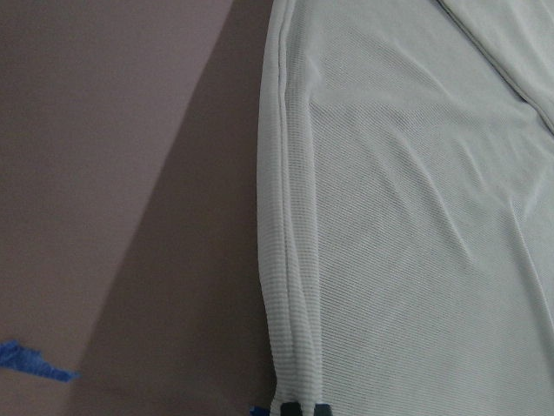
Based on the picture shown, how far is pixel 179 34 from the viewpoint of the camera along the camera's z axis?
0.238 m

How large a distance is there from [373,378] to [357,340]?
3.0cm

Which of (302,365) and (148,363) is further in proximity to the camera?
(148,363)

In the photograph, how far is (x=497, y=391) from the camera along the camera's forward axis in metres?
0.351

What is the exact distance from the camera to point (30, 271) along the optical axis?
0.187 metres

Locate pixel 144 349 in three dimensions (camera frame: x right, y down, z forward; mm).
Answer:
(-68, 73, 209)

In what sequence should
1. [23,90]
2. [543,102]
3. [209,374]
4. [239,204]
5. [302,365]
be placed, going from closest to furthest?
[302,365], [23,90], [209,374], [239,204], [543,102]

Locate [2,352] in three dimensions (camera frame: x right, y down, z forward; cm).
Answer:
(-12.1, 6.4, 17.7)

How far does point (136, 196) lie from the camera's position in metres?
0.215

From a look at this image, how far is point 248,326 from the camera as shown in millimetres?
239

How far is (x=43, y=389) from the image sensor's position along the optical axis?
0.605ft

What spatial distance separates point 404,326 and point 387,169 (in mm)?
120

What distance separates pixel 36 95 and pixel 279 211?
0.429 feet

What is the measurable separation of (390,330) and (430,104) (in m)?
0.190

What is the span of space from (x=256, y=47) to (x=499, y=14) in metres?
0.305

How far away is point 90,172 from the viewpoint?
0.205 metres

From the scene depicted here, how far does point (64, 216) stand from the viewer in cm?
19.7

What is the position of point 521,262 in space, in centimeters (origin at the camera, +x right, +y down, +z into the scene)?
(23.4, 5.2, 38.6)

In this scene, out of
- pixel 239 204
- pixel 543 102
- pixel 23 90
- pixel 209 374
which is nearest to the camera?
pixel 23 90

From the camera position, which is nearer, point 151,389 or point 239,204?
point 151,389

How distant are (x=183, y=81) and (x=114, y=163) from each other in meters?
0.064

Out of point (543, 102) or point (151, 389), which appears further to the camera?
point (543, 102)

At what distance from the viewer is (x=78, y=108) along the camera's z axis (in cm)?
20.6
